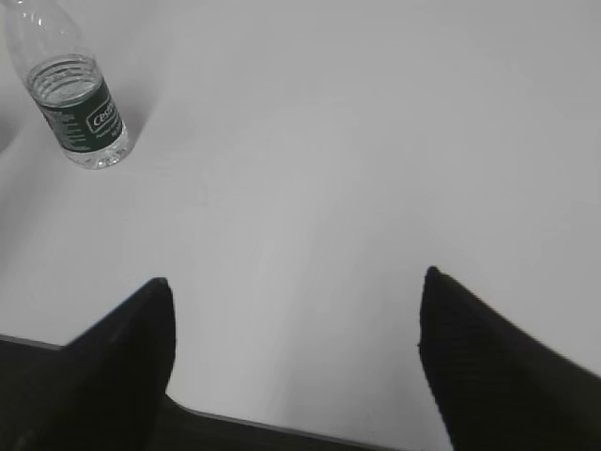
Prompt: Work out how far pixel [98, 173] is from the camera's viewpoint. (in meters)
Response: Roughly 0.428 m.

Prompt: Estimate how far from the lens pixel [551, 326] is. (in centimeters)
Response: The camera is 34.0 cm from pixel [551, 326].

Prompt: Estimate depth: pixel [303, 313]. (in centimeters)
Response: Depth: 34.7 cm.

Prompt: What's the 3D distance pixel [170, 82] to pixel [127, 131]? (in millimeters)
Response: ~92 mm

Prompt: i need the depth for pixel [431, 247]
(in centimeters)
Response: About 37.9 cm from the camera.

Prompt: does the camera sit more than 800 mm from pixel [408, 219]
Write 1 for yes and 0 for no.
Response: 0

